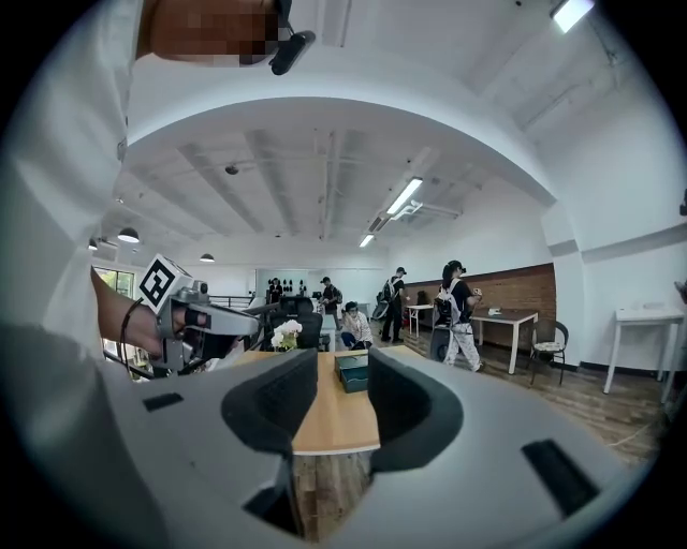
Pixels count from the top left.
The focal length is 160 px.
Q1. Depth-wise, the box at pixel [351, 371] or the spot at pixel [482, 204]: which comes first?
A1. The box at pixel [351, 371].

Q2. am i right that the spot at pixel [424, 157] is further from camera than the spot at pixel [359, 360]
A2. Yep.

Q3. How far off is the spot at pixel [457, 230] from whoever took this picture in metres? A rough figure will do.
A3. 3.1 metres.

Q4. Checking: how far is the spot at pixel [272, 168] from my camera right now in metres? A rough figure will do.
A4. 2.6 metres.

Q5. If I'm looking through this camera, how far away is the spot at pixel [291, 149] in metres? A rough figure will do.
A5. 2.2 metres.

